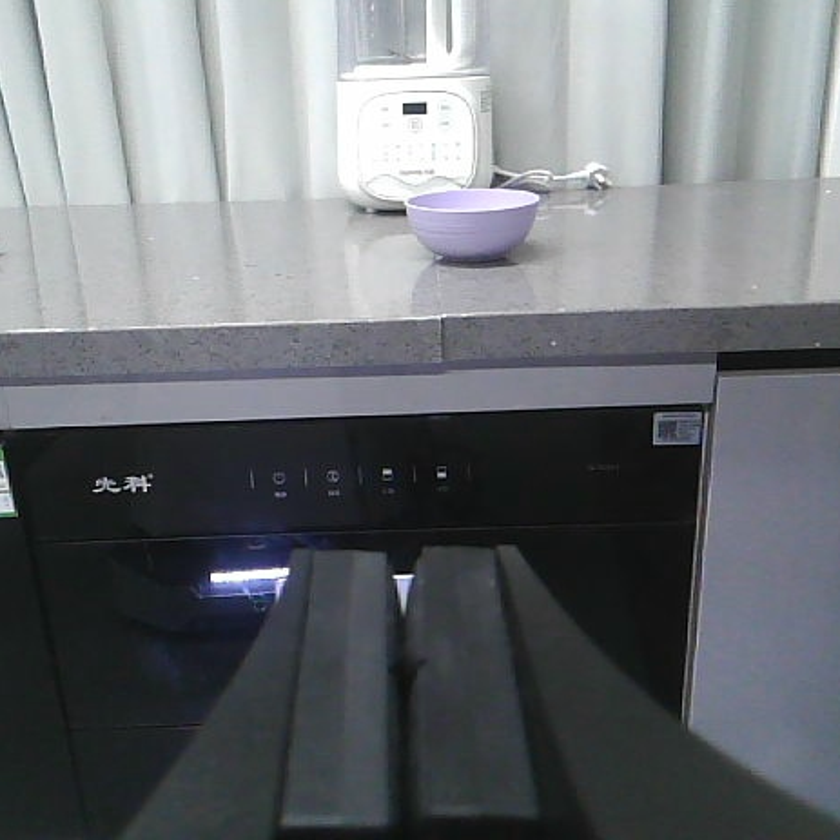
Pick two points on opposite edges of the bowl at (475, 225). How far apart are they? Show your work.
Real size ≈ 11.8 cm
Endpoints: (410, 225), (532, 225)
Size in the image = 532 - 410 = 122 px
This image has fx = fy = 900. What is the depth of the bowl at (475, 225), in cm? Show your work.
Distance from the camera = focal length × real size / size in the image = 900 × 11.8 / 122 = 87.0 cm
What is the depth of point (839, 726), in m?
0.86
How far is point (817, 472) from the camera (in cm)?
77.3
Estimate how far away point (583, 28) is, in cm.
126.7
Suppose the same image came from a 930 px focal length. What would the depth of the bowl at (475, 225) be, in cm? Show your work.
Distance from the camera = focal length × real size / size in the image = 930 × 11.8 / 122 = 90.0 cm
